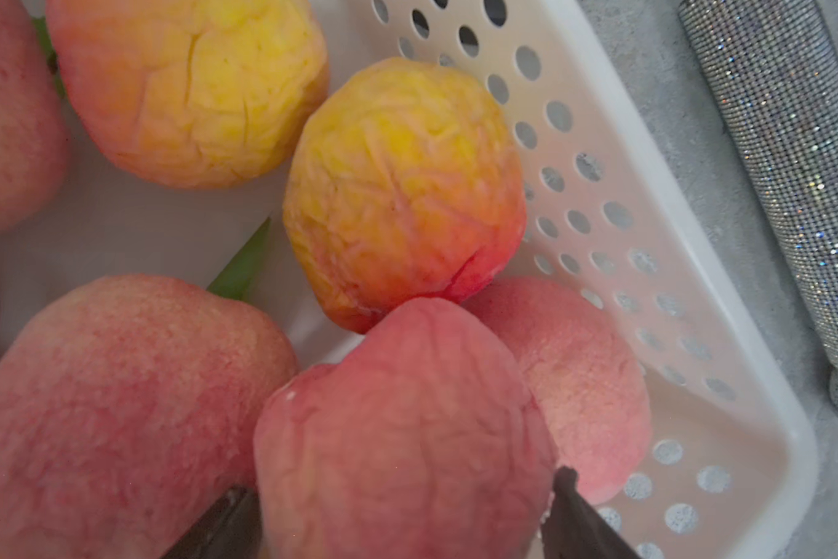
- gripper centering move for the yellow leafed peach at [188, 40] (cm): 5 left, then 9 up
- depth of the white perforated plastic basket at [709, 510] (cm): 12
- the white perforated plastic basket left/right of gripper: right
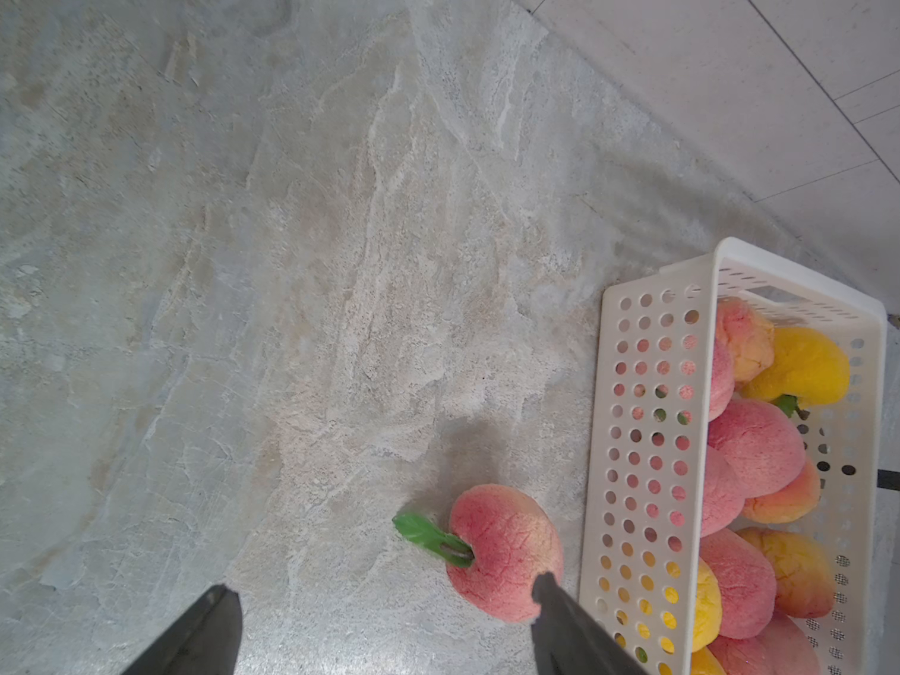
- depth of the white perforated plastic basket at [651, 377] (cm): 27
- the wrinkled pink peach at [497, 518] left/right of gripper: right
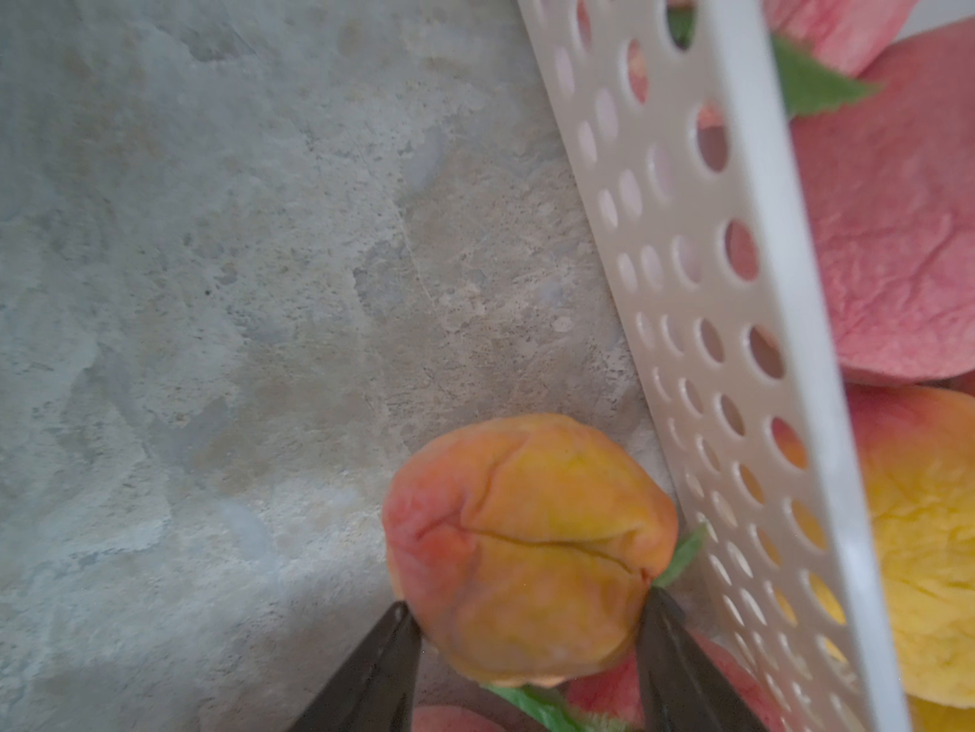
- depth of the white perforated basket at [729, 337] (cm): 6
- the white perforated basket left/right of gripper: right
